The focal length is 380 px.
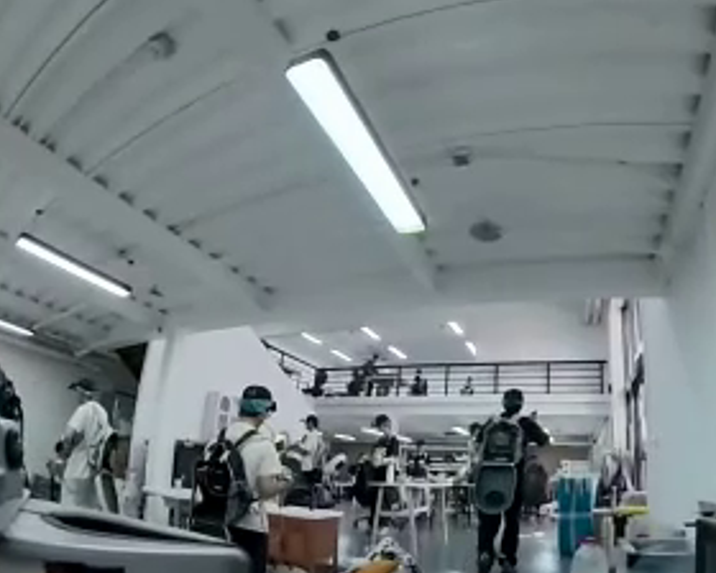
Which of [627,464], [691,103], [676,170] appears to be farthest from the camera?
[627,464]

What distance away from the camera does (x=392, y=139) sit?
2.28 meters

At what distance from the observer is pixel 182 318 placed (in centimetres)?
519.5

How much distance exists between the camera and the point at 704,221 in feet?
5.37

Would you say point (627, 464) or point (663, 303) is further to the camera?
point (627, 464)

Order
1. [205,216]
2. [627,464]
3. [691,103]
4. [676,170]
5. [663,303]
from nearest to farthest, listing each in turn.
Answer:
[691,103]
[676,170]
[663,303]
[205,216]
[627,464]

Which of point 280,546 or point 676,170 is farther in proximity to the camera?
point 280,546

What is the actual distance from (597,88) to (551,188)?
75.0 centimetres

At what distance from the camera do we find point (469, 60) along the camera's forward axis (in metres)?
1.73

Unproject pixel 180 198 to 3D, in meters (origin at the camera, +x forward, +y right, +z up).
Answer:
(3.104, -1.325, 0.681)

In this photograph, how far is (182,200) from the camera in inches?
123.06

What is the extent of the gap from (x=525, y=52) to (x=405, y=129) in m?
0.76

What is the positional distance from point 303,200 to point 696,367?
2.83 meters

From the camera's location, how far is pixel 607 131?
1.78 meters

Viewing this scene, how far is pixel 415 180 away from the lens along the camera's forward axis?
2531mm

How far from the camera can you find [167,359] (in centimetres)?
533.3

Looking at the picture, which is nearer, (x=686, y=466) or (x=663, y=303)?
(x=686, y=466)

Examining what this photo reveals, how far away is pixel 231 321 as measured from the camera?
185.88 inches

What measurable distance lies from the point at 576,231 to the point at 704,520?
2.47m

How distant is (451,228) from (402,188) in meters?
0.93

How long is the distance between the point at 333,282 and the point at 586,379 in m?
4.79

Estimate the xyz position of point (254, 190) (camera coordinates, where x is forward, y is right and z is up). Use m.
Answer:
(2.920, -0.721, 0.665)

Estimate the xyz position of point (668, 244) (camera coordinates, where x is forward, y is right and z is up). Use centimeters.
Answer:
(213.0, 202.7, 43.5)
